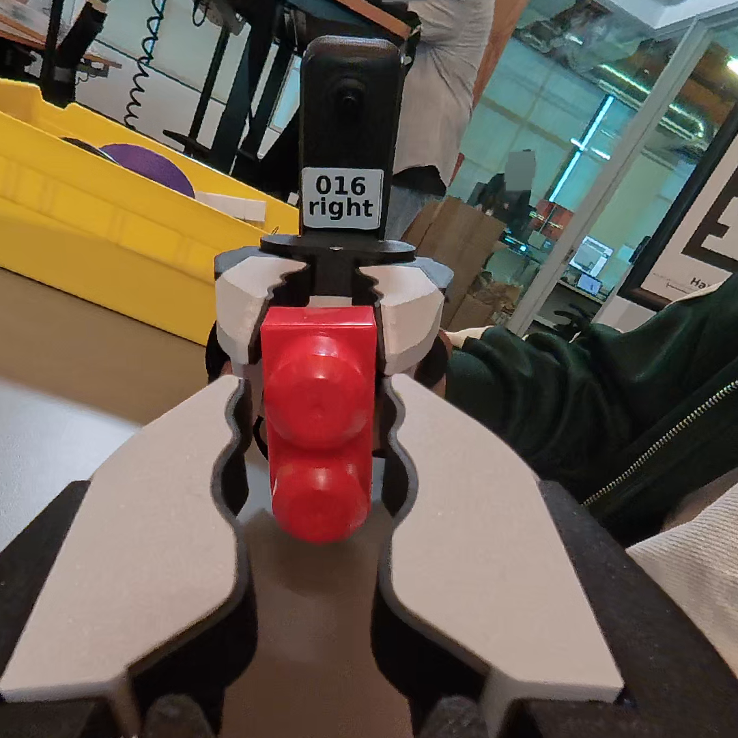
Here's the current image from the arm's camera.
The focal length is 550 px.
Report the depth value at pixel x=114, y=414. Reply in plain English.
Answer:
Depth: 29.2 cm.
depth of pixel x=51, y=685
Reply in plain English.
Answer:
Close to 5.7 cm.
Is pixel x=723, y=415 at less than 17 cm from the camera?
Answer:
no
